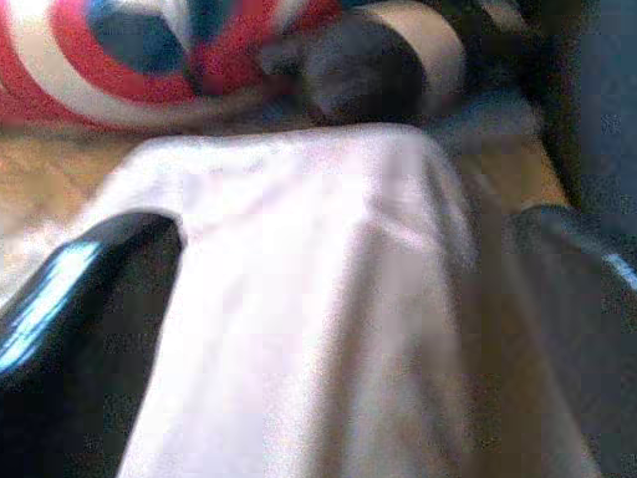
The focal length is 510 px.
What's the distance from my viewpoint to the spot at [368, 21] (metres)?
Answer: 0.529 metres
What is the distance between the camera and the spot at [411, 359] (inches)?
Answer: 11.5 inches
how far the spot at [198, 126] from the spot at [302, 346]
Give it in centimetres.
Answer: 47.9 centimetres
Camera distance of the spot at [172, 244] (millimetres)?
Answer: 97 millimetres
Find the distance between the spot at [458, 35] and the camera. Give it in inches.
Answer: 21.1 inches
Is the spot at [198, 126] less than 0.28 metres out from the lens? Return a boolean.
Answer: False
